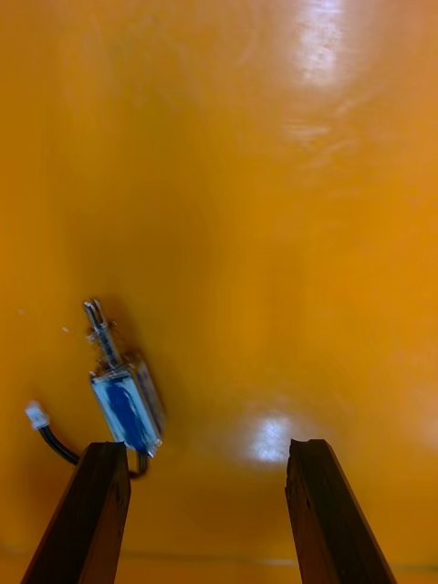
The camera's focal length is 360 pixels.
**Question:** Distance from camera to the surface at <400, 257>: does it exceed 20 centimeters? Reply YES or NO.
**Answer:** NO

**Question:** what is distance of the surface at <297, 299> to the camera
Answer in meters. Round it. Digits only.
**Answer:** 0.12

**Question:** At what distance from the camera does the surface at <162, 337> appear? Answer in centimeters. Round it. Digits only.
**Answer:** 12

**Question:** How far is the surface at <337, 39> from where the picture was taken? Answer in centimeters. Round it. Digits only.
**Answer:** 9

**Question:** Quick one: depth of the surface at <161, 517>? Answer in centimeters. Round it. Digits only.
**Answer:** 16

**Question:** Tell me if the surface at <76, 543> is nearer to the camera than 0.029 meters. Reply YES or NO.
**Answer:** NO

